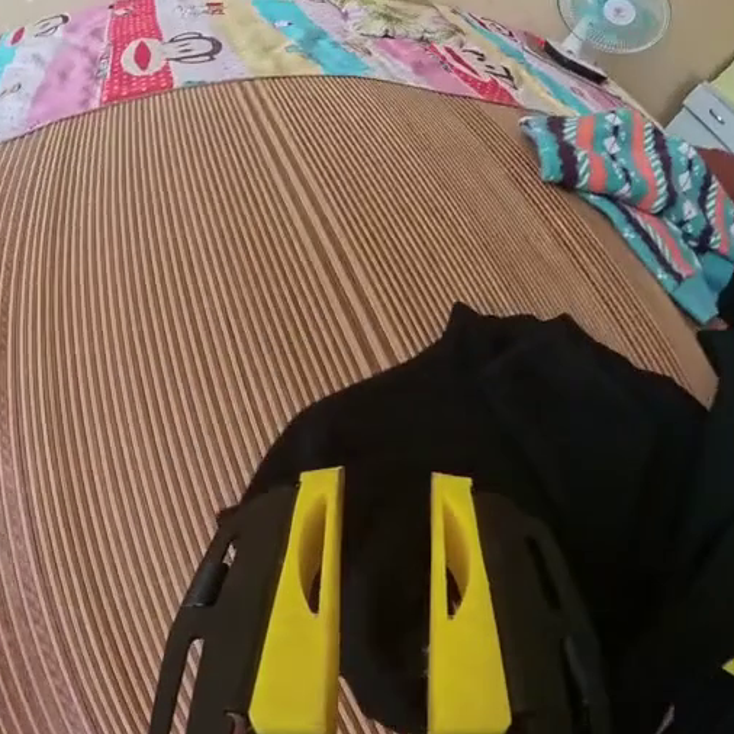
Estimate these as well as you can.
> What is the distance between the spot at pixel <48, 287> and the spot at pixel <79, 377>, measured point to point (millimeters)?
125 mm
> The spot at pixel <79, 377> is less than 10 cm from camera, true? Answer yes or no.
No
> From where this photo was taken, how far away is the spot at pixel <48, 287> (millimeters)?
355 mm
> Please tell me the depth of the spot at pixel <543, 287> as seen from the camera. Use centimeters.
51.3 cm
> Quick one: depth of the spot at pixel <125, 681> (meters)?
0.204 m
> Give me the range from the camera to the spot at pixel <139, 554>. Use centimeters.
25.7 cm
